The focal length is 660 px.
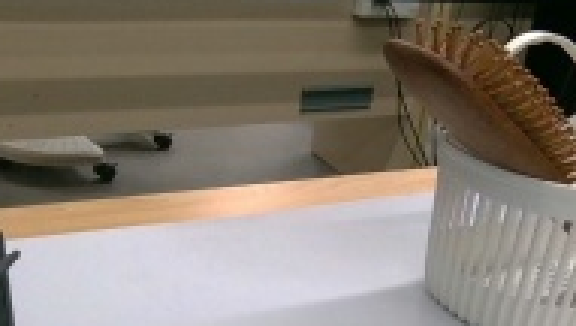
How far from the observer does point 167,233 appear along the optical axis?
45.4cm

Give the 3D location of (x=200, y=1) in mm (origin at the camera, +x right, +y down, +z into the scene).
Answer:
(-195, -354, 1467)

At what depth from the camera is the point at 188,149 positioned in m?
2.303

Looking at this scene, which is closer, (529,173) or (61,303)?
(529,173)

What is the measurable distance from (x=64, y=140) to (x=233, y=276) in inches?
66.52

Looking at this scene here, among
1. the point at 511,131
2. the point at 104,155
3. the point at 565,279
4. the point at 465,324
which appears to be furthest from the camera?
the point at 104,155

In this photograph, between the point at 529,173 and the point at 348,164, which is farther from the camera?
the point at 348,164

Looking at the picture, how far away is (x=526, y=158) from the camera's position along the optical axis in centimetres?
32.3

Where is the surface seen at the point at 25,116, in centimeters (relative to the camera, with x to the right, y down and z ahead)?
(-57.3, -10.1, 140.4)

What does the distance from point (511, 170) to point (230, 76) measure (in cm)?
127.6

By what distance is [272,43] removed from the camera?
1.584 metres

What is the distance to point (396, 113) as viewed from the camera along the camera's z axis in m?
1.830

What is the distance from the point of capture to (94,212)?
0.517 m

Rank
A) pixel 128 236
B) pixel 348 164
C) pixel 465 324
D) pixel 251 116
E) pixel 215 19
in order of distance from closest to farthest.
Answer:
1. pixel 465 324
2. pixel 128 236
3. pixel 215 19
4. pixel 251 116
5. pixel 348 164

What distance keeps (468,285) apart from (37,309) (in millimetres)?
244

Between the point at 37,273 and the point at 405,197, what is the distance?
302 mm

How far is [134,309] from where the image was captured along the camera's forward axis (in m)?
0.363

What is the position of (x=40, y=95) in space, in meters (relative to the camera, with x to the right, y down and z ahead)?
(-0.537, -0.146, 1.401)

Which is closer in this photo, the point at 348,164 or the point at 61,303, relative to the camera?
the point at 61,303

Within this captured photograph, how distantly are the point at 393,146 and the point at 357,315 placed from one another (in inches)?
62.08

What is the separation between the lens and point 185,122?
1.575m

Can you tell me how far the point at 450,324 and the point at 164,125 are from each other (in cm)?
125.2

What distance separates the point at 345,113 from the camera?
1757mm
